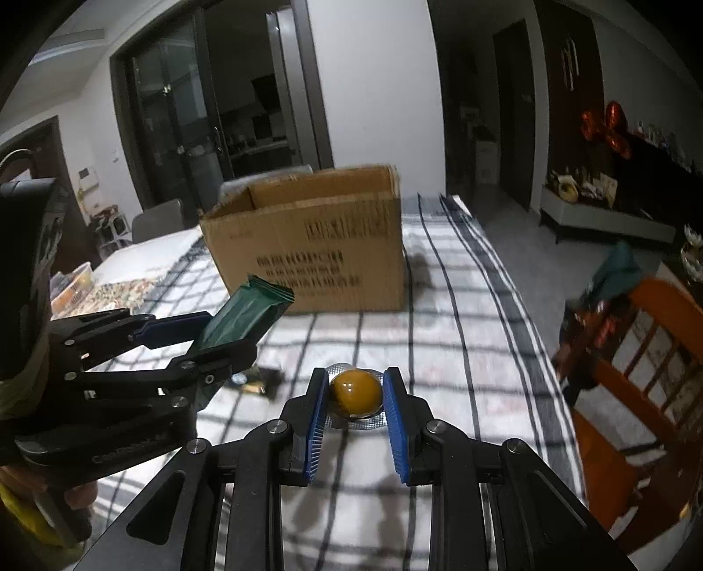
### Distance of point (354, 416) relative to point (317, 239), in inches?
Around 7.9 in, point to point.

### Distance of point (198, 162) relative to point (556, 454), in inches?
Around 81.2 in, point to point.

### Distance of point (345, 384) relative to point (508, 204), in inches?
Around 119.9 in, point to point.

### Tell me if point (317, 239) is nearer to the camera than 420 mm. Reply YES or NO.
YES

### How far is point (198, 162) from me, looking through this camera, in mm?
Around 1420 mm.

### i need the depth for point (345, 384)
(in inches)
Point (345, 384) sits about 4.6 in away.

